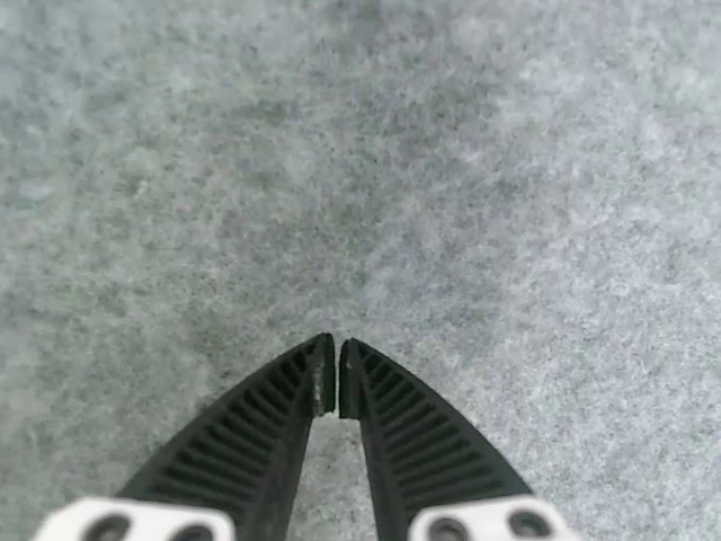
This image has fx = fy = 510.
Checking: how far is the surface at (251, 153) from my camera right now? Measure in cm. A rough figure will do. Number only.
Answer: 12
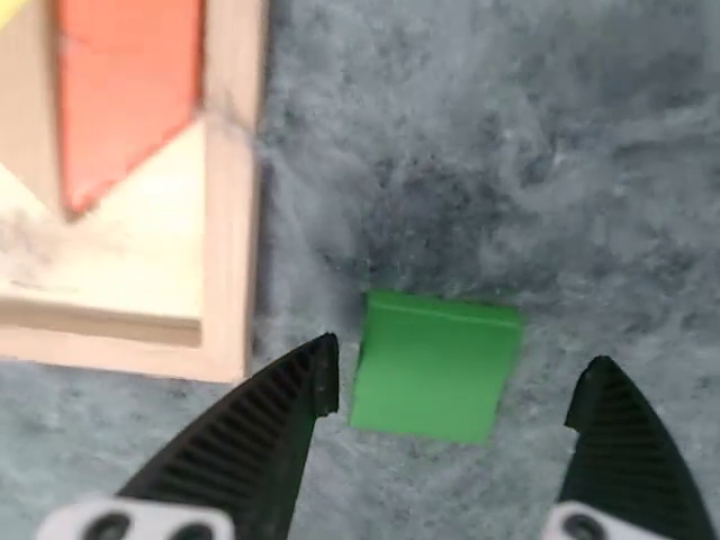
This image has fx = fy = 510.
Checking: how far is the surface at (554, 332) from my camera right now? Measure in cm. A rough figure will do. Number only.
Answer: 13
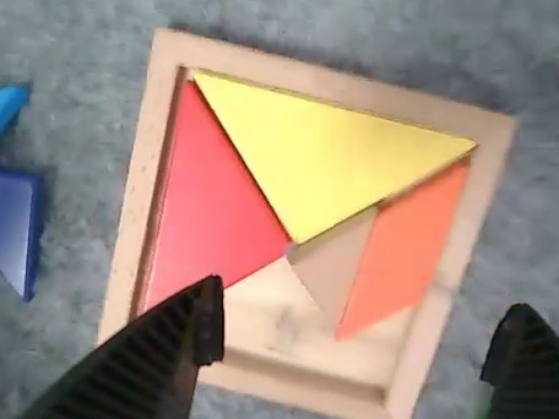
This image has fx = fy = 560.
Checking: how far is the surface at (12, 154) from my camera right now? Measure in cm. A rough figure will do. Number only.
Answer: 21
